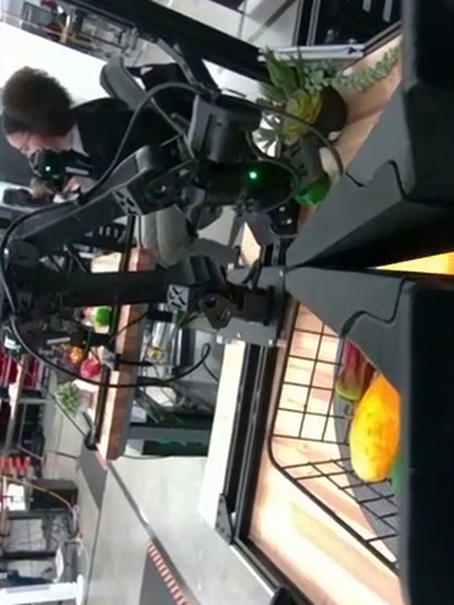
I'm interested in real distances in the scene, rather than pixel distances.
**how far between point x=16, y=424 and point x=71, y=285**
around 5.25 m

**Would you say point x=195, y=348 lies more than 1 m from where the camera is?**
yes

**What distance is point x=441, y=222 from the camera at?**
around 0.07 m

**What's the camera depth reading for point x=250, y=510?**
around 0.72 m

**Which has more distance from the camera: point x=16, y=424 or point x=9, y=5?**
point x=16, y=424

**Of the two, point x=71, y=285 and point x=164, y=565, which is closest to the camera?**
point x=71, y=285

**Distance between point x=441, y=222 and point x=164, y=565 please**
around 3.54 m

